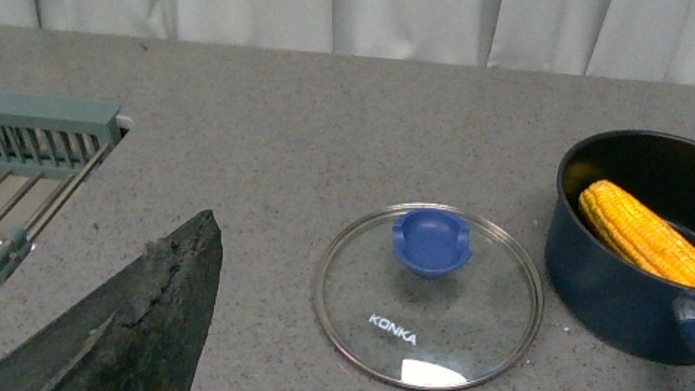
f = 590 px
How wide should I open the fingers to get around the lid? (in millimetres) about 169 mm
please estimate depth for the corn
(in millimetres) about 430 mm
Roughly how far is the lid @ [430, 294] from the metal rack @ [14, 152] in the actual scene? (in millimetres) about 505 mm
